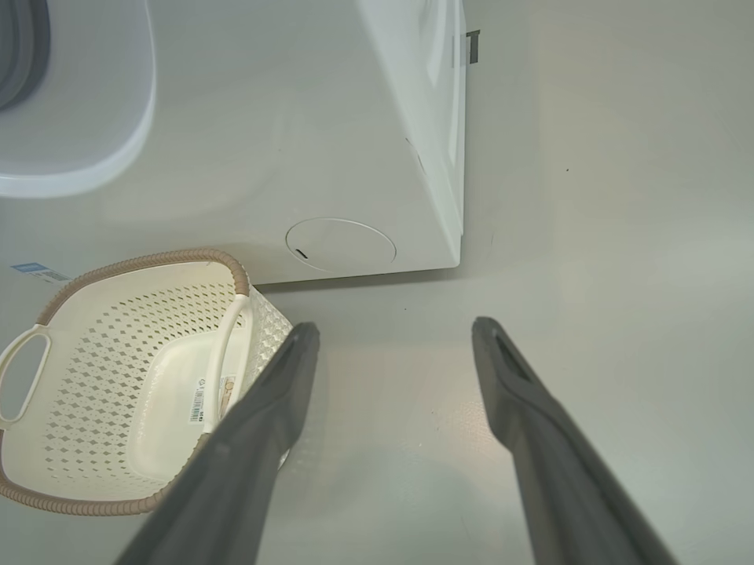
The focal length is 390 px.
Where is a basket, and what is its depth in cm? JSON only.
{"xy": [157, 316], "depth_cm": 46.5}
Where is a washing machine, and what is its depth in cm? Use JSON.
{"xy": [126, 128], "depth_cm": 27.6}
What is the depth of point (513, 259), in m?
0.401
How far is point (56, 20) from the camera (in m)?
0.208
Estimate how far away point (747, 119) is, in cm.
38.4
